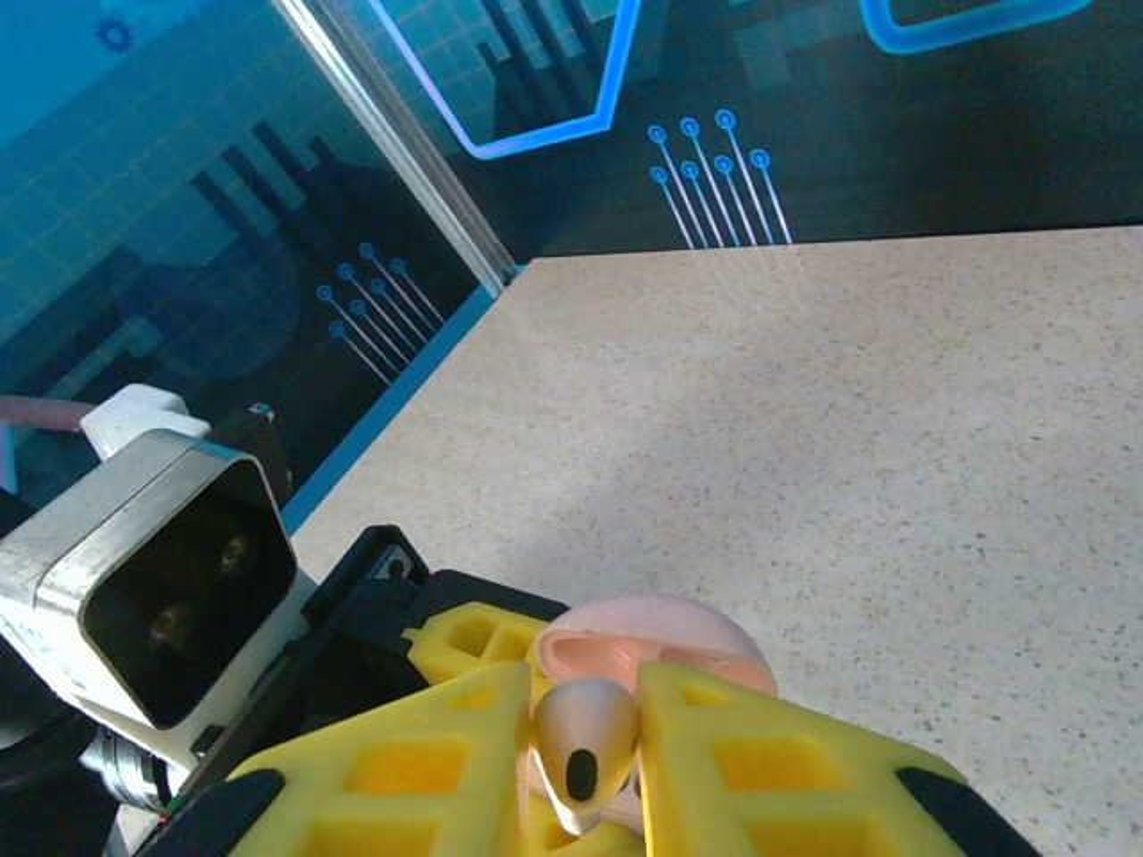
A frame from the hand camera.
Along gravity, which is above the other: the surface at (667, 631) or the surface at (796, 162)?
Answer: surface at (667, 631)
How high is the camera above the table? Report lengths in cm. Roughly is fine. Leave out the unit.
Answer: 35
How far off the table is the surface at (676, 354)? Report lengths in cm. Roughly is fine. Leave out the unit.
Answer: 0
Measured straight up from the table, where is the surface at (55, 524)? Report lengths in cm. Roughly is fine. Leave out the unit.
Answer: 32
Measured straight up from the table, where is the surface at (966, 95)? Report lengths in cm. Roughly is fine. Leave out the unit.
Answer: 11
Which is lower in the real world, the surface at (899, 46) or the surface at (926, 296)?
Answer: surface at (926, 296)
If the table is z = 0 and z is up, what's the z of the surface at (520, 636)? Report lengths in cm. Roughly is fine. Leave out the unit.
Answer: 23
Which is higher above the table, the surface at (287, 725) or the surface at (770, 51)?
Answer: surface at (287, 725)
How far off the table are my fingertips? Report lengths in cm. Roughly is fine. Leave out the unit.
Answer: 27
